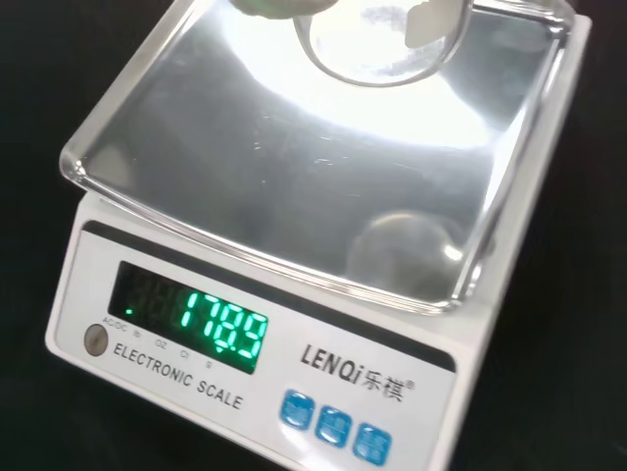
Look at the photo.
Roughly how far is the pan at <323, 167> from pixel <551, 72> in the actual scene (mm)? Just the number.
104
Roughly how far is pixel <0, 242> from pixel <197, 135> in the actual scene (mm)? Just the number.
154
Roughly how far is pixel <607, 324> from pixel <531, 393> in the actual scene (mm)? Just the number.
48
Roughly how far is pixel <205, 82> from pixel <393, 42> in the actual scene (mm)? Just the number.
88
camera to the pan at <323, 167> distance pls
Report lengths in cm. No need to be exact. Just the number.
25
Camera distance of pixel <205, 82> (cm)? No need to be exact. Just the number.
28
